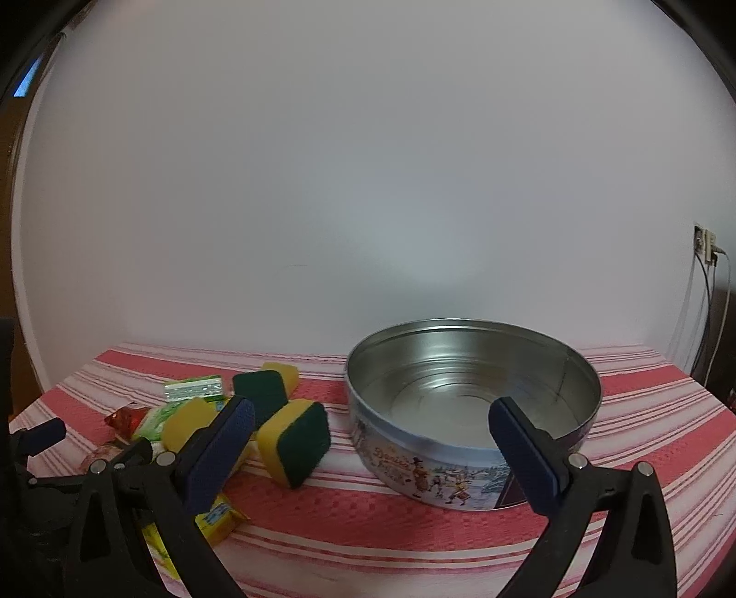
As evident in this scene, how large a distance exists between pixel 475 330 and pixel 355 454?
227mm

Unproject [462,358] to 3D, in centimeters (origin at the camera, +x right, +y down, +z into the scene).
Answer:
(13.3, 6.0, 38.2)

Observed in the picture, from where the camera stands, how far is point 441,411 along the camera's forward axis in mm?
328

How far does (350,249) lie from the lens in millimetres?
424

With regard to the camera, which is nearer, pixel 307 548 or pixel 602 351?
pixel 307 548

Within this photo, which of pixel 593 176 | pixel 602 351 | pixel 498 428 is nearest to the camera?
pixel 498 428

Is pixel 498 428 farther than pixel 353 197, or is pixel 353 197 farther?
pixel 353 197

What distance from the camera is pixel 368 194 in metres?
0.389

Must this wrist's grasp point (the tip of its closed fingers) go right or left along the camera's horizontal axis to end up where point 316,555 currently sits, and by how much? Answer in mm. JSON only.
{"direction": "left", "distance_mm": 40}

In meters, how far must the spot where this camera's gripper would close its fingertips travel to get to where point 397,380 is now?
0.238

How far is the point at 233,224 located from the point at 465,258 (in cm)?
38.3

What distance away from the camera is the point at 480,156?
339mm

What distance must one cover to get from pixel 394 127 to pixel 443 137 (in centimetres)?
7.1

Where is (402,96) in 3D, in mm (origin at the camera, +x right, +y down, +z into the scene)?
(48, -312, 317)

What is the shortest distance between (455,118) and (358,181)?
0.174 m

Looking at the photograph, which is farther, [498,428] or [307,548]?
[307,548]

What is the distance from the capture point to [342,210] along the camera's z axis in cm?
40.3

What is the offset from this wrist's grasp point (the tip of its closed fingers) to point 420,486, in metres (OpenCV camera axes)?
(0.039, 0.096, 0.062)

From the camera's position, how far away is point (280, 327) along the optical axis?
48.8cm

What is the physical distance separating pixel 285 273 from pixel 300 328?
9.8cm

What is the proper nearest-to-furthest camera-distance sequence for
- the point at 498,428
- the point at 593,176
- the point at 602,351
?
the point at 498,428
the point at 593,176
the point at 602,351

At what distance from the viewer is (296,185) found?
1.294ft

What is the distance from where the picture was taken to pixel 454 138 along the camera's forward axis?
1.097 ft

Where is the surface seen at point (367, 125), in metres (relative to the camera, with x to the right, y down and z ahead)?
(-0.002, -0.272, 0.344)

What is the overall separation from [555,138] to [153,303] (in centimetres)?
84.4

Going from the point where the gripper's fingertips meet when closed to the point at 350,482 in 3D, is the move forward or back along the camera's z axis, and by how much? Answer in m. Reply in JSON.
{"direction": "forward", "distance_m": 0.098}

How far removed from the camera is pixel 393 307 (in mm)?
448
